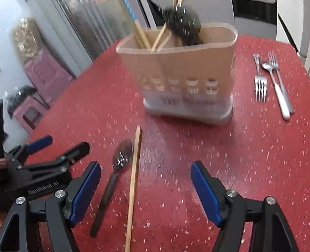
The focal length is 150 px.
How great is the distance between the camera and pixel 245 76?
0.884 feet

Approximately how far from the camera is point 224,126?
22.0 centimetres

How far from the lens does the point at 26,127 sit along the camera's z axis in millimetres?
1111

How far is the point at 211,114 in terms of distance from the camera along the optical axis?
214 millimetres

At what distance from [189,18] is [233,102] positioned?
16.0 centimetres

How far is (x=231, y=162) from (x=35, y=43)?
1606 millimetres

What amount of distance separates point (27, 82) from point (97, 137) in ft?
4.83

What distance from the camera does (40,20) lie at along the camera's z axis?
798 mm

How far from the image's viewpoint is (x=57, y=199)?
6.2cm

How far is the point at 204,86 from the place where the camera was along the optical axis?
6.96 inches

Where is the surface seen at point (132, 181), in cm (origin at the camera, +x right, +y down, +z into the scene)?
(-3.3, 8.2, 20.8)

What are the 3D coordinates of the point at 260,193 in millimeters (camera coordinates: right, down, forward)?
(138, 86, 145)

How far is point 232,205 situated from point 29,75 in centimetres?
163.8

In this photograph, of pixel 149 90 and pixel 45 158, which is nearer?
pixel 149 90

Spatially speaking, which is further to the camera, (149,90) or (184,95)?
(149,90)

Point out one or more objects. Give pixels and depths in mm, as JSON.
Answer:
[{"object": "red table", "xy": [259, 153], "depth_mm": 177}, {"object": "wooden chopstick", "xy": [133, 192], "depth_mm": 198}, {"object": "beige utensil holder", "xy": [183, 73], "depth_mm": 171}, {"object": "dark spoon", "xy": [114, 177], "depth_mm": 216}]

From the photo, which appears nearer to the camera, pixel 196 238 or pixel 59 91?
pixel 196 238

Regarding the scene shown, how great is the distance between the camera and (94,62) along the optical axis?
56.0 centimetres
